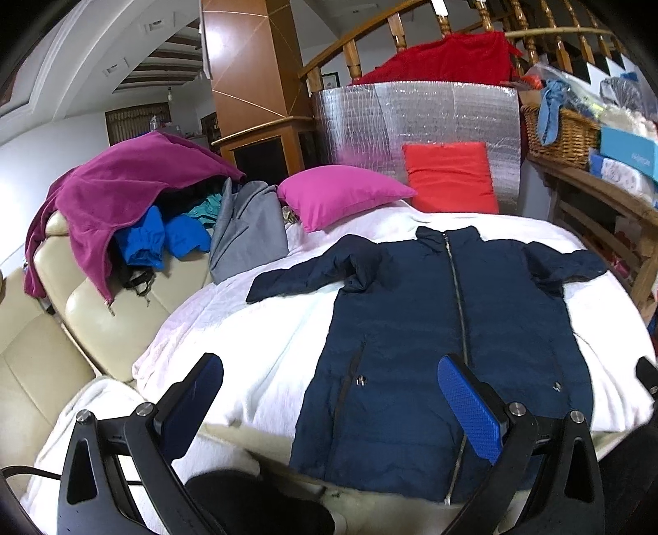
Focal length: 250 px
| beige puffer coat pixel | Not visible |
